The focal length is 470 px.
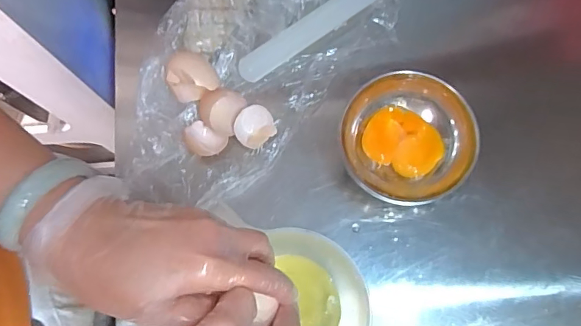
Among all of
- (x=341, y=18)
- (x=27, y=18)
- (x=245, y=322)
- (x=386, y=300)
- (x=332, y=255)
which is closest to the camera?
(x=245, y=322)

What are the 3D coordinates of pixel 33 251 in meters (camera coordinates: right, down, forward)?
(-0.137, 0.047, 0.253)

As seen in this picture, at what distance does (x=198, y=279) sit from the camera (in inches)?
10.26

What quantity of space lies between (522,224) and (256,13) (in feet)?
1.051

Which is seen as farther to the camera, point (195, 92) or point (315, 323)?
point (195, 92)

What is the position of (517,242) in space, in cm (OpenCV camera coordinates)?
(20.9, 7.3, 43.5)

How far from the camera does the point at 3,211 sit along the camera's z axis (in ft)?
0.835

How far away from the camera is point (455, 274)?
429mm

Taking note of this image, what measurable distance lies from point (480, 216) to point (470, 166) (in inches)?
2.91

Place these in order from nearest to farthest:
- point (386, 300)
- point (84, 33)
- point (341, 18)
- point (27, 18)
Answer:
point (386, 300)
point (341, 18)
point (27, 18)
point (84, 33)

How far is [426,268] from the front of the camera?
430mm

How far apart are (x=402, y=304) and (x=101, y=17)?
0.620m

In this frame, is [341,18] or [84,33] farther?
[84,33]

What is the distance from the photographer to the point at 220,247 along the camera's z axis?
0.273 m

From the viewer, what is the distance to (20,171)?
26.6 centimetres

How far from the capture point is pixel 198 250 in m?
0.263

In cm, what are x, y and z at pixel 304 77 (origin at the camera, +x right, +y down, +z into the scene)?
(1.4, -8.6, 47.5)

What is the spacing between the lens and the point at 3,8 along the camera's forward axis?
1.678 ft

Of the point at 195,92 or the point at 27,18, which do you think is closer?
the point at 195,92

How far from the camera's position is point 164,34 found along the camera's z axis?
44.5 centimetres

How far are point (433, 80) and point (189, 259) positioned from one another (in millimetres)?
261

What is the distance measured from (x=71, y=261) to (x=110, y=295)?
28mm

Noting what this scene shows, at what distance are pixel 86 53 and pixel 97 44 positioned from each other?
0.042 meters
